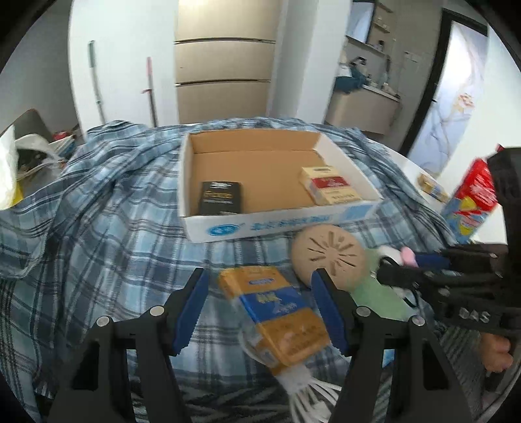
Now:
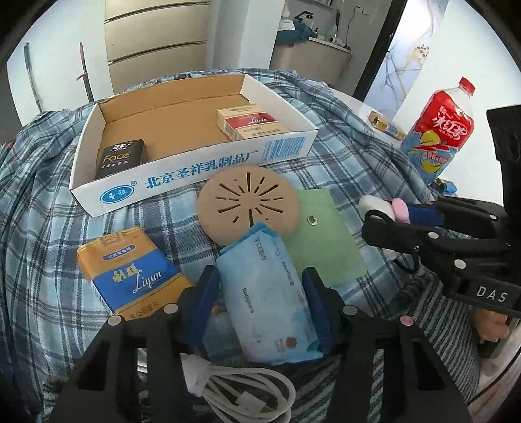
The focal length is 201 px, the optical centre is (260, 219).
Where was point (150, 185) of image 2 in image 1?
[253, 229]
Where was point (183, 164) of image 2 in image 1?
[284, 217]
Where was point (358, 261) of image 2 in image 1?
[400, 308]
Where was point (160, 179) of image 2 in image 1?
[264, 225]
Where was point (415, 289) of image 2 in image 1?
[439, 332]
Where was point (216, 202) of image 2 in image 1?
[307, 252]
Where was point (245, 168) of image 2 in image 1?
[328, 227]
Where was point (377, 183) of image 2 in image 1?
[420, 245]
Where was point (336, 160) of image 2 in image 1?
[391, 223]
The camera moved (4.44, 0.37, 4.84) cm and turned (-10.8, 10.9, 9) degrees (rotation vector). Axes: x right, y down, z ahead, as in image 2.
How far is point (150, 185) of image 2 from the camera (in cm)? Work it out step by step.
Same point in image 1: (253, 229)
Lens distortion: too large to triangulate
Depth ≈ 14.5 cm
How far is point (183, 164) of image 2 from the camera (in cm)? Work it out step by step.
Same point in image 1: (284, 217)
Lens distortion: too large to triangulate
Depth ≈ 14.5 cm
